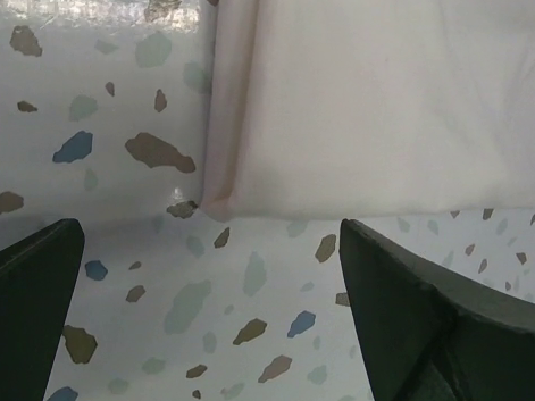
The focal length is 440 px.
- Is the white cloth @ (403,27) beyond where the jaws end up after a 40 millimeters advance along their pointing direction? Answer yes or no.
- yes
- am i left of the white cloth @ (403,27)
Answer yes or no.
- yes
